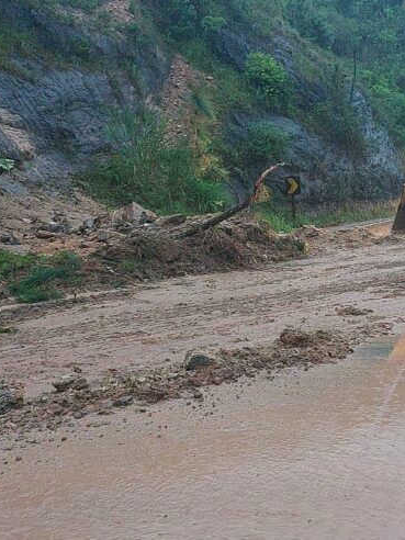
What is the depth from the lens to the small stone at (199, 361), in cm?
663.7
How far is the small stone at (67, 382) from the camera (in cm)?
598.0
